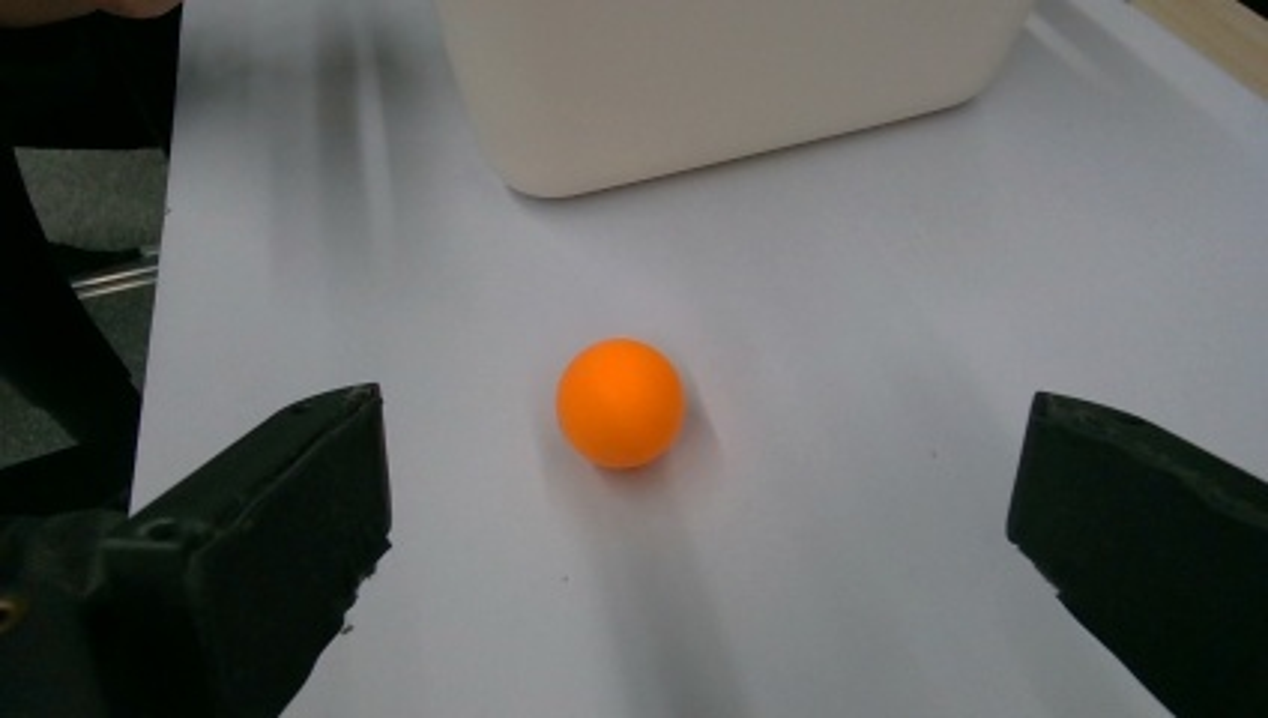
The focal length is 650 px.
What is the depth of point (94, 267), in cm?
107.1
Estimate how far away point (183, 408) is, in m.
0.233
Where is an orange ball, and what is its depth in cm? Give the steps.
Location: (617, 396)
Edges: (620, 339), (620, 468)
Apparent size = 468 − 339 = 129 px
Actual size ≈ 3.8 cm
Distance = focal length × actual size / apparent size = 650 × 3.8 / 129 = 19.1 cm
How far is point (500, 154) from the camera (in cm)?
25.3
